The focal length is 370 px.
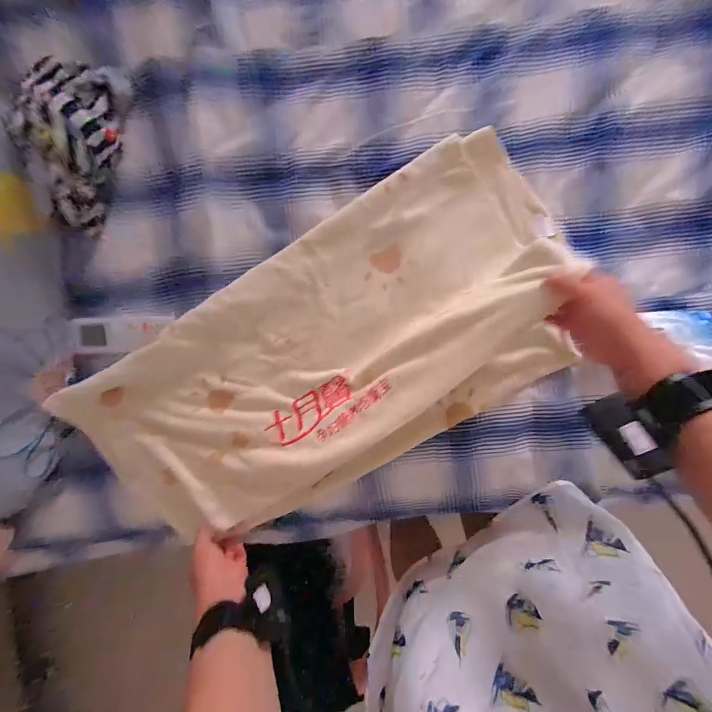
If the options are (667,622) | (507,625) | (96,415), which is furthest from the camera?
(96,415)

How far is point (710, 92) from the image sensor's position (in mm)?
497

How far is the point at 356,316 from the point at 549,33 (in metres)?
0.47

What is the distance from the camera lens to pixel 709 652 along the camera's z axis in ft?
1.11

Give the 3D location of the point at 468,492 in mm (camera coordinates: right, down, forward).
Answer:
(174, 211, 565)

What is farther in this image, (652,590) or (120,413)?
(120,413)

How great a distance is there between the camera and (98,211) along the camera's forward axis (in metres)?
0.50

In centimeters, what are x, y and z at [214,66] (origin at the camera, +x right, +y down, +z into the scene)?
(-19.4, -39.8, 50.2)

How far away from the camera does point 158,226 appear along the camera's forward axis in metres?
0.52

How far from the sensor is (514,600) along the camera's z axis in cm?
48.3

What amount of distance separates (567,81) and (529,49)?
0.225 feet

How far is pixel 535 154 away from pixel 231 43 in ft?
1.46

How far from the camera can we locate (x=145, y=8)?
48.3 cm

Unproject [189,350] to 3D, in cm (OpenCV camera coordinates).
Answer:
(-24.0, -0.9, 52.6)

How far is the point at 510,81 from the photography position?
50.1 centimetres

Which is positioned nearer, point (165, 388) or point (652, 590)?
point (652, 590)

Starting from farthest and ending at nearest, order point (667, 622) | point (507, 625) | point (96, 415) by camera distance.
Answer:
point (96, 415) → point (507, 625) → point (667, 622)

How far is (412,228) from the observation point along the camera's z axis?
50.2cm

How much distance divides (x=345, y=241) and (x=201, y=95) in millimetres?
285

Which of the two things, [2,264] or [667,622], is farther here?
[2,264]

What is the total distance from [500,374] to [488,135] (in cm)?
32.8

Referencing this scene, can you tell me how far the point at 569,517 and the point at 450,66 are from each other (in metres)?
0.65

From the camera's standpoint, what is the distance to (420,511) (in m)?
0.58
